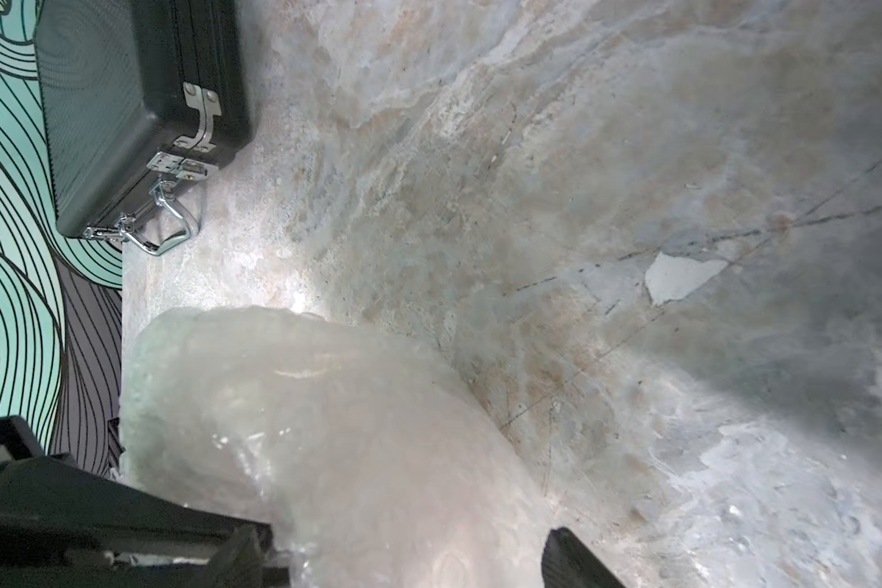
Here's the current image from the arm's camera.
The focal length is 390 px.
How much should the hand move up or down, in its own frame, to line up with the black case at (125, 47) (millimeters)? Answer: 129 up
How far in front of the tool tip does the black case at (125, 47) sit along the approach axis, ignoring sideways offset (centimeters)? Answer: 23.2
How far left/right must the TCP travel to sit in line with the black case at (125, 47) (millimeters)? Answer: 176 to the left
